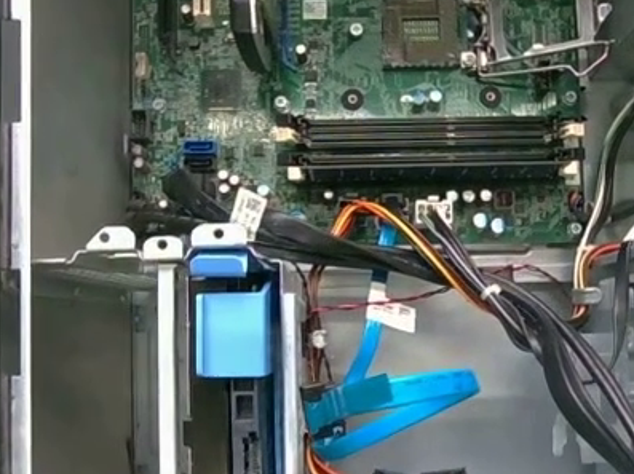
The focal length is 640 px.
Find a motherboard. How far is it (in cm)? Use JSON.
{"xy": [307, 40], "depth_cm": 34.4}
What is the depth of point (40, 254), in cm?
21.9
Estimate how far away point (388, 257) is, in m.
0.28
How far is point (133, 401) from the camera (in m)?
0.35
